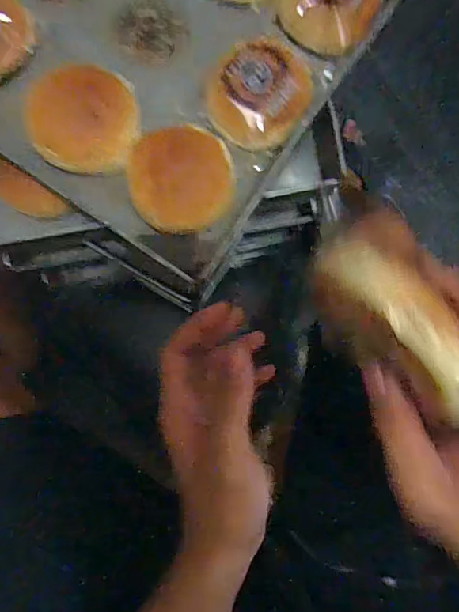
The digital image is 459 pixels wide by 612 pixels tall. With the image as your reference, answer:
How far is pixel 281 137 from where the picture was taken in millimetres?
456

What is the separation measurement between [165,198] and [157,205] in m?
0.011

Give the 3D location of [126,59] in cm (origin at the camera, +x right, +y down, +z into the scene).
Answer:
(-10.9, -26.1, 47.0)

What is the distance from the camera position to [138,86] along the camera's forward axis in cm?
46.5

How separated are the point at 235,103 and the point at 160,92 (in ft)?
0.276

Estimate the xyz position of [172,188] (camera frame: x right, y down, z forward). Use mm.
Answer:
(-56, -116, 440)

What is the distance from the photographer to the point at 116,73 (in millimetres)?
466

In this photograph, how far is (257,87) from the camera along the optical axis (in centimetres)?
43.3

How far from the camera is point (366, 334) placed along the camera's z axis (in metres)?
0.243

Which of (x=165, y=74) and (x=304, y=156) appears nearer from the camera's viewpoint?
(x=165, y=74)

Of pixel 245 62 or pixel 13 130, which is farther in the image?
pixel 13 130

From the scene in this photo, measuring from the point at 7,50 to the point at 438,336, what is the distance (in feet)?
1.610

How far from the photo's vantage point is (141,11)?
48.5 centimetres

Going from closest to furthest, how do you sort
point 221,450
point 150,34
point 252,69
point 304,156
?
point 221,450, point 252,69, point 150,34, point 304,156

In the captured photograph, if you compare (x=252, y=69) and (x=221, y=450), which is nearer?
(x=221, y=450)

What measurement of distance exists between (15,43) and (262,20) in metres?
0.253

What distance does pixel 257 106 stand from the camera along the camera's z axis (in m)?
0.440

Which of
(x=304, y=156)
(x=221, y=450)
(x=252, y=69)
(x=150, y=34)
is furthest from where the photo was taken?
(x=304, y=156)

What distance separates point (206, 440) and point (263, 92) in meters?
0.333

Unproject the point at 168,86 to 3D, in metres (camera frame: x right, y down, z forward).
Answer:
(-0.064, -0.230, 0.465)

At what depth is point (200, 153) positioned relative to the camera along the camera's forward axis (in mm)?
438

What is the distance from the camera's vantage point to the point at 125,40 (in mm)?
476

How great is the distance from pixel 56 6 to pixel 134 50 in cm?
9.4
